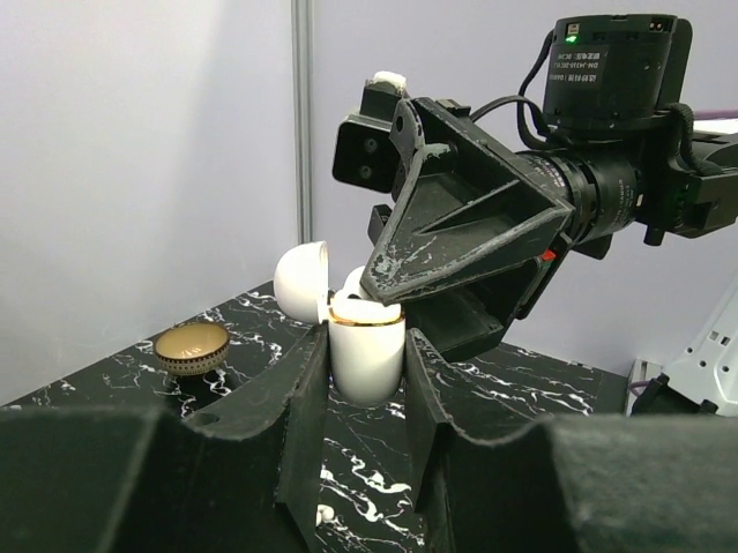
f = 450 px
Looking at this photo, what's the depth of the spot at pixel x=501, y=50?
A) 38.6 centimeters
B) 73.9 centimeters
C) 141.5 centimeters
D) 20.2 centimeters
B
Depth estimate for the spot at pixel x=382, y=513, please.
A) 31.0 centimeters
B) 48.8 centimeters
B
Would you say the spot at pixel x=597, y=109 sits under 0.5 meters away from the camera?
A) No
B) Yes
B
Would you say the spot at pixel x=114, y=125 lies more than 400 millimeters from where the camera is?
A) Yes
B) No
A
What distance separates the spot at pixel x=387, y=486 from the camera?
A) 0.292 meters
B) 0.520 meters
B
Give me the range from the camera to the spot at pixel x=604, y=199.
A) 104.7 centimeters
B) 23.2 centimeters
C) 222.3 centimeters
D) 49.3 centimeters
B
